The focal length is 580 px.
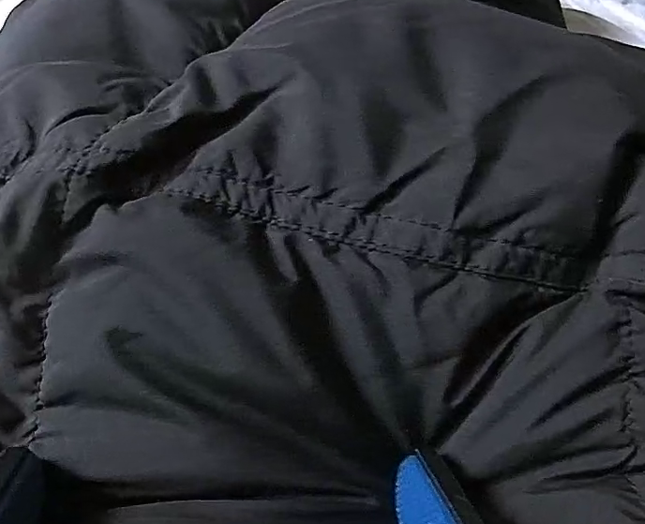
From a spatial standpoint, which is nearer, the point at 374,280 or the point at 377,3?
the point at 374,280

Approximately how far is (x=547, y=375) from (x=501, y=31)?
93 mm

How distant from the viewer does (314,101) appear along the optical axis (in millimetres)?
131

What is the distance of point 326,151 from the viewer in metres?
0.127

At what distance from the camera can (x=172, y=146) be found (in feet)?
0.420

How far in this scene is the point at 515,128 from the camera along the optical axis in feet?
0.431

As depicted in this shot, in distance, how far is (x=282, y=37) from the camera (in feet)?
0.474

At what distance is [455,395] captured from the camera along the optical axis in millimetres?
116

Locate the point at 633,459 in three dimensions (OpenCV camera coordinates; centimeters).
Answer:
(6.7, 3.9, 10.4)

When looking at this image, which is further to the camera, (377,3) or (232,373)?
(377,3)

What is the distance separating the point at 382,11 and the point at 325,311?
3.35 inches

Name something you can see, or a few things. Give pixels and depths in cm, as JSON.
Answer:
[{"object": "black puffer jacket", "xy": [303, 193], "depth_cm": 12.4}]

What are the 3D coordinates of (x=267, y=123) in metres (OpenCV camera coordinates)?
(-0.012, -0.032, 0.129)

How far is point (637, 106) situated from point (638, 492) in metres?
0.097

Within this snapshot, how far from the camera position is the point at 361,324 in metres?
0.118

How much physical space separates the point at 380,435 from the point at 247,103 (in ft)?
0.264

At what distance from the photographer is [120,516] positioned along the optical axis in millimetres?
96
